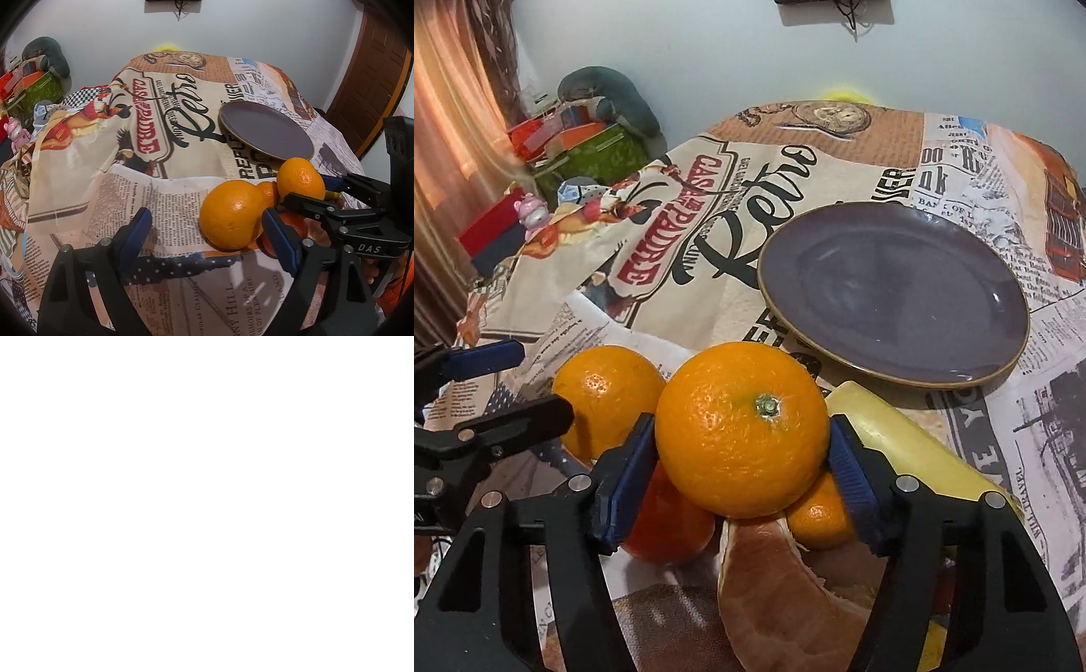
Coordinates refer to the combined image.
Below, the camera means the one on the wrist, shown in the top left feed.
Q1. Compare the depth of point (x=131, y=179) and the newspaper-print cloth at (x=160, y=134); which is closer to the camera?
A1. point (x=131, y=179)

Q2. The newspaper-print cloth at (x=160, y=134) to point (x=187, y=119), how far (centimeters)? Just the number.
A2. 6

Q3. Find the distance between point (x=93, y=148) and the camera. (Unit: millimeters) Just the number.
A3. 187

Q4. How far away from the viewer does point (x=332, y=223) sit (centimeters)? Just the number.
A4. 8

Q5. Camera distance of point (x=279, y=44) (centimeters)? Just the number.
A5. 103

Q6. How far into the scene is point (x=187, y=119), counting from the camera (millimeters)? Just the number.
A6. 275

